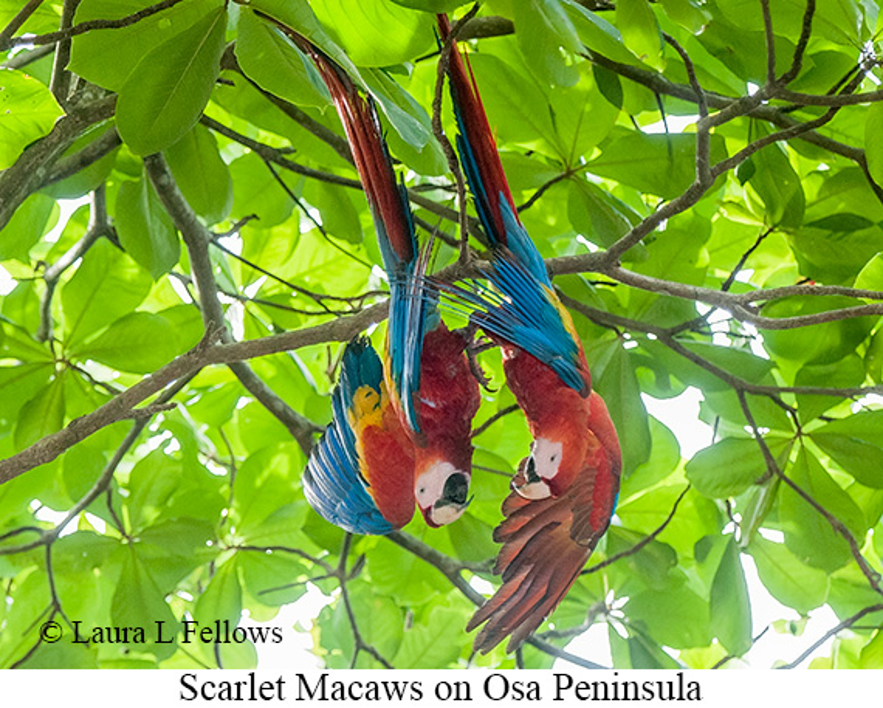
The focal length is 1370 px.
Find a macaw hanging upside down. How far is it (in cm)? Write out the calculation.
Position in the image: (439, 383)
Edge pixels: (439, 16), (522, 639)
Size in pixels = √((522 − 439)² + (639 − 16)²) = 629 px
True size ≈ 102.2 cm
Depth = focal length × true size ÷ size in pixels = 1370 × 102.2 ÷ 629 = 222.6 cm
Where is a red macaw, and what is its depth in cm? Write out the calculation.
Position in the image: (541, 391)
Edge pixels: (443, 19), (560, 600)
Size in pixels = √((560 − 443)² + (600 − 19)²) = 593 px
True size ≈ 95.8 cm
Depth = focal length × true size ÷ size in pixels = 1370 × 95.8 ÷ 593 = 221.3 cm
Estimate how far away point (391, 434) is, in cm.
231.9
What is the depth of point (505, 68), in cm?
305.7
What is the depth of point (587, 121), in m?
3.090
